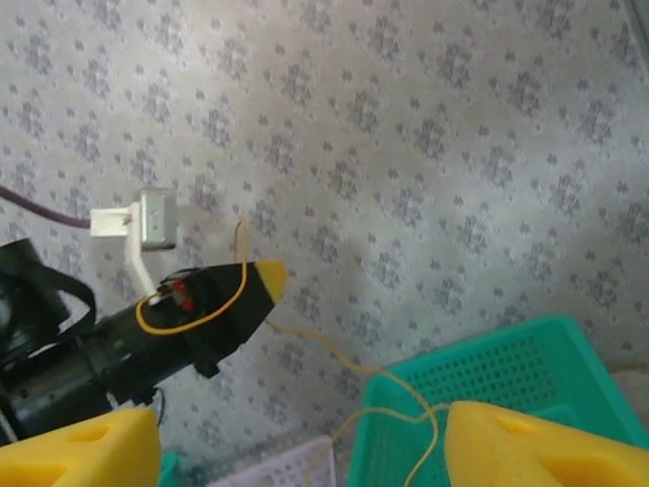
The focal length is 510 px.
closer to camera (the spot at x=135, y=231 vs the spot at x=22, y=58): the spot at x=135, y=231
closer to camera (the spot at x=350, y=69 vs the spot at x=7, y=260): the spot at x=7, y=260
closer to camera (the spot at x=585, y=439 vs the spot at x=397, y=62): the spot at x=585, y=439
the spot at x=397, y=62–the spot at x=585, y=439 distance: 57.8 cm
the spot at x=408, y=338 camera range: 68.8 cm
